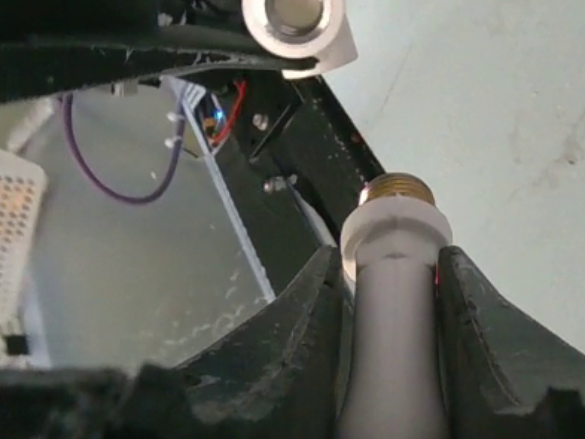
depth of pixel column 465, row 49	40.4 centimetres
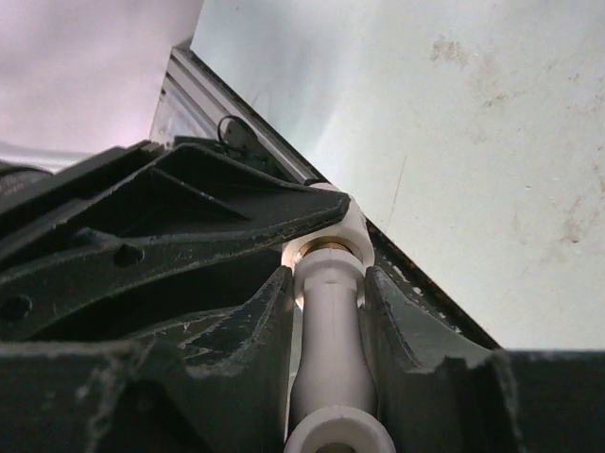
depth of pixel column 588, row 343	26.7 centimetres
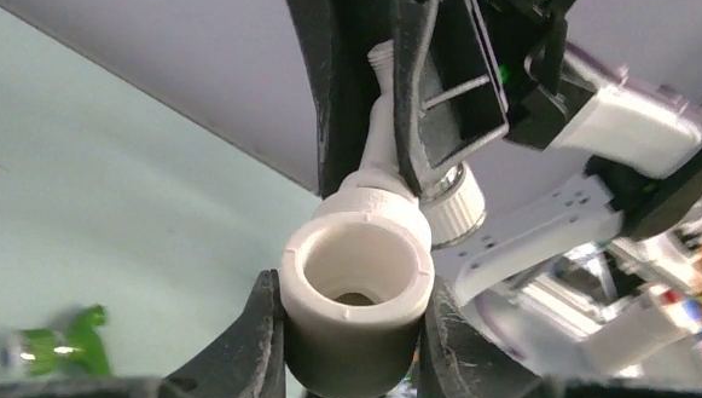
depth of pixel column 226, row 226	65.3 centimetres
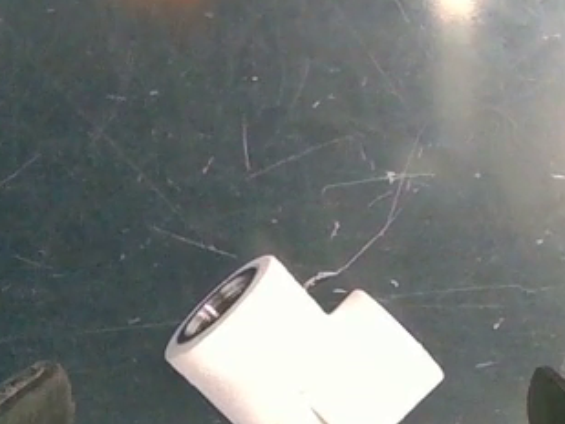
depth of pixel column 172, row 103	21.4 centimetres
